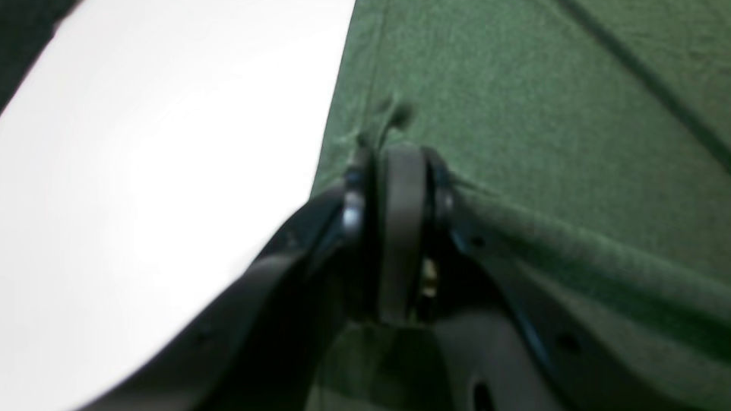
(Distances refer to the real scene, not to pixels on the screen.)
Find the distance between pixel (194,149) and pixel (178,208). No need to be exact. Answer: Approximately 0.03 metres
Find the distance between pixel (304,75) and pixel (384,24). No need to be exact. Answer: Approximately 0.07 metres
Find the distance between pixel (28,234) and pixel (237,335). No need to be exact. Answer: Approximately 0.19 metres
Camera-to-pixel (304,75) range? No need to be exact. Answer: Approximately 0.26 metres
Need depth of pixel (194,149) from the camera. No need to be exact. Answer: Approximately 0.23 metres
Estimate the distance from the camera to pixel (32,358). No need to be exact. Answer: Approximately 0.18 metres
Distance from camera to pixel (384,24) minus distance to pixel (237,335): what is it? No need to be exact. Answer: Approximately 0.22 metres
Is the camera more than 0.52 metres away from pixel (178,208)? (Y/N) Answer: N
